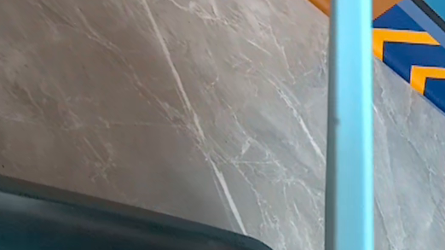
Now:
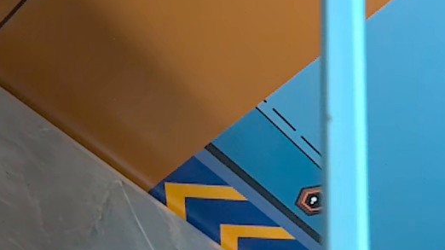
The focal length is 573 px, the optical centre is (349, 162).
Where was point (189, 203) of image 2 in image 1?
[387, 46]
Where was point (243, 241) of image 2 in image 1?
[430, 81]
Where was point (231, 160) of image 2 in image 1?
[429, 8]
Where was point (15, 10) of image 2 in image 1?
out of view
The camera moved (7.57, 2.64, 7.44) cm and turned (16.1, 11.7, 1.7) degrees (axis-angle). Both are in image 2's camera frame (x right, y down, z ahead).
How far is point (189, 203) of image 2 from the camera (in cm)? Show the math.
In image 1: (387, 46)
Lens distortion: small, but non-square pixels can throw off triangulation
Depth ≈ 64.3 cm
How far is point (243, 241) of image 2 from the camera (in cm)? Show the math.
In image 1: (430, 81)
Lens distortion: small, but non-square pixels can throw off triangulation
Depth ≈ 68.9 cm
